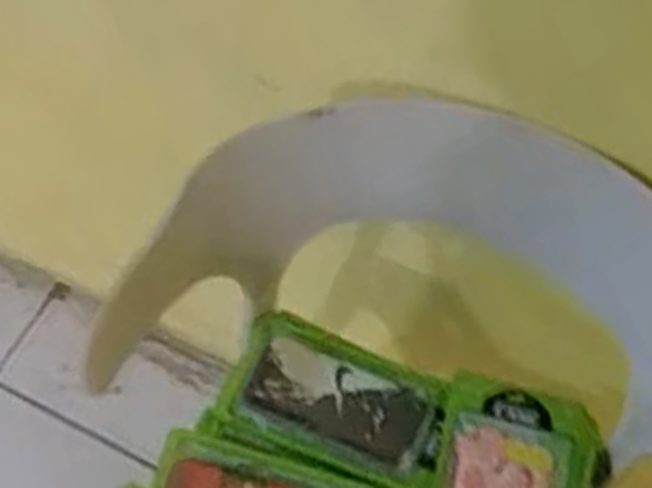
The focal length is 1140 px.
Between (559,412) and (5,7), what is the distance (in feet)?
2.205

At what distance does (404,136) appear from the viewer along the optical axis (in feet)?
2.790

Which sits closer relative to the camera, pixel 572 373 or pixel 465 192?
pixel 465 192

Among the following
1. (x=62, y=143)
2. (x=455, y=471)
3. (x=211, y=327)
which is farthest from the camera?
(x=211, y=327)

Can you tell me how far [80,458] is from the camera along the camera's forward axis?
1.462 m

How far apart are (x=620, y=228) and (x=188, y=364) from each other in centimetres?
75.0

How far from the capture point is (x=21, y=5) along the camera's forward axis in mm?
1136

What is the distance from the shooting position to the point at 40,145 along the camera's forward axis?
4.400ft

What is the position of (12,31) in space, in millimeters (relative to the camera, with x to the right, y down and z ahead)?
(-331, -225, 1180)

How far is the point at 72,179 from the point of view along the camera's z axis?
53.64 inches

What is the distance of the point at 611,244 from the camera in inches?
34.44

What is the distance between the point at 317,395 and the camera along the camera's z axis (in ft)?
3.168

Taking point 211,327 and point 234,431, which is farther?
point 211,327

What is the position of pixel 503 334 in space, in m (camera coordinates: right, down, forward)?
(0.177, 0.090, 1.166)

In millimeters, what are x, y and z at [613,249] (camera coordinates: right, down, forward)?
(215, 4, 876)

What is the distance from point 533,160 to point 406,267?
0.296 meters

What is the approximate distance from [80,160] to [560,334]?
581 mm

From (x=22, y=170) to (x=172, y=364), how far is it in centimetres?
31.7

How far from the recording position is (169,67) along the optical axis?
1.141 metres

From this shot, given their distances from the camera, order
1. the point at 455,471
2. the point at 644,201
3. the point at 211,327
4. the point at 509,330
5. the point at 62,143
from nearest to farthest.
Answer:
the point at 644,201 < the point at 455,471 < the point at 509,330 < the point at 62,143 < the point at 211,327

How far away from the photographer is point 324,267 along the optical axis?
1145 millimetres

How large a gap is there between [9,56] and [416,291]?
0.511m
